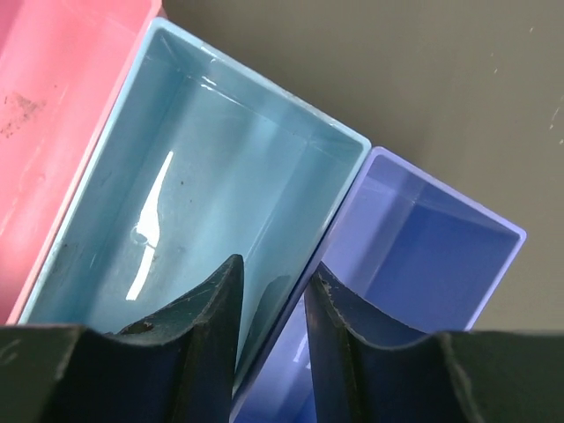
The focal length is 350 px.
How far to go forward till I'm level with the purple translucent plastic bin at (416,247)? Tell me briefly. Approximately 2.2 centimeters.
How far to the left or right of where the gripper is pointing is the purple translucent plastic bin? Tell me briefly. 7.4 centimeters to the right, more or less.
